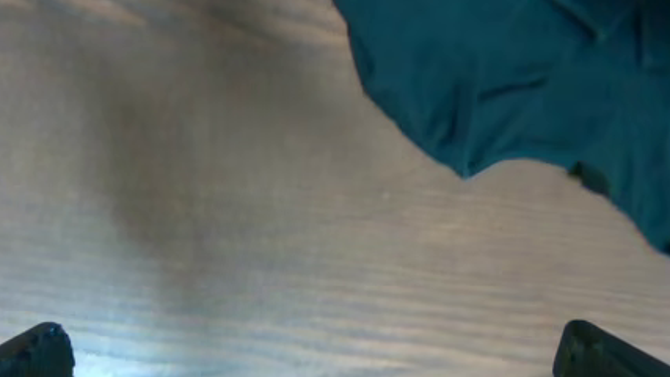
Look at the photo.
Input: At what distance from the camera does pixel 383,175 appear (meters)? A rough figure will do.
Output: Looks like 0.31 m.
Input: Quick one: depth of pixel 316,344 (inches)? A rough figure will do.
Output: The depth is 11 in.
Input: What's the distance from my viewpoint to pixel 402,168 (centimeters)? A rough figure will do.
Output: About 32 cm.
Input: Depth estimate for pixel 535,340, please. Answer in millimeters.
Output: Looks like 329 mm.
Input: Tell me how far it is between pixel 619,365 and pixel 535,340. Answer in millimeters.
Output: Best guess: 272 mm.
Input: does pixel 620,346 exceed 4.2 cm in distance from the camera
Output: yes
